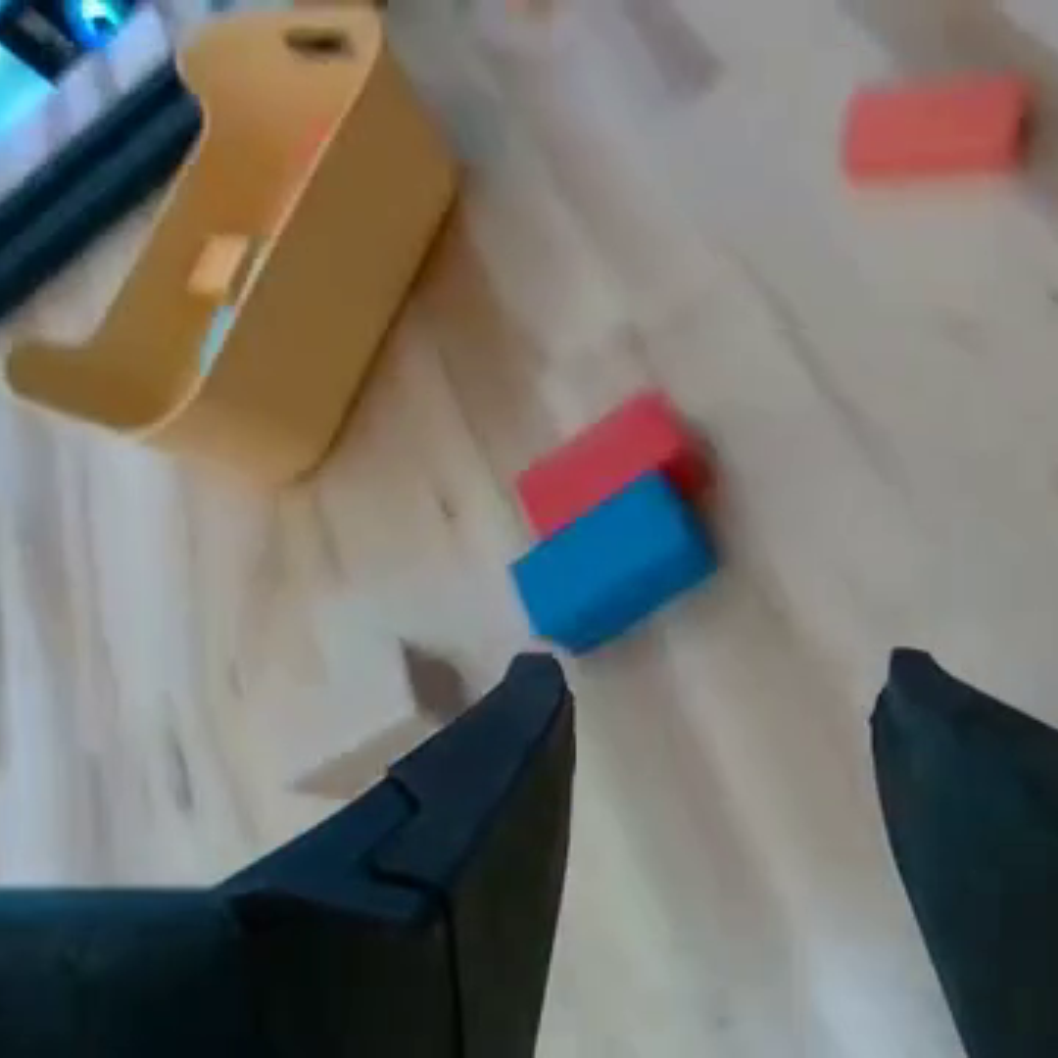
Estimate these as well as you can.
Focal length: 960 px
**What's the real length of the orange block at pixel (927,127), longest dimension?
A) 4 cm B) 6 cm**
B

**Before I do anything, I need to know how wide the orange block at pixel (927,127) is.
A) 5 cm B) 3 cm**
B

**Determine the physical width of the blue block at pixel (627,556).
A) 4 cm B) 2 cm C) 1 cm**
A

